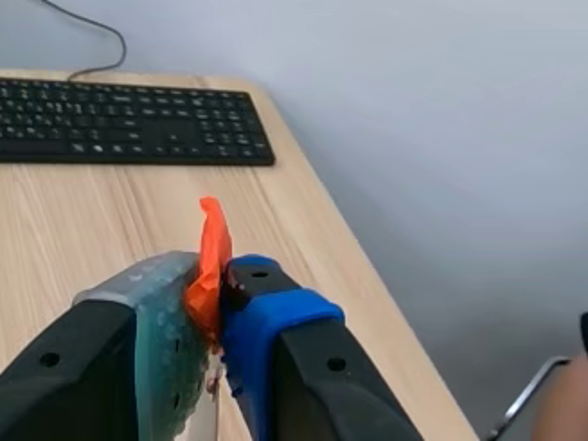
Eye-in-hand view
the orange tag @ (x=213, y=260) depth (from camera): 0.127 m.
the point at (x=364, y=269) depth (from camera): 0.702 m.
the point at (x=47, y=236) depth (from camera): 0.604 m.
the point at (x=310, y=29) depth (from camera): 0.829 m.
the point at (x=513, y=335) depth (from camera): 0.969 m.
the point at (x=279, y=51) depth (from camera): 0.856 m.
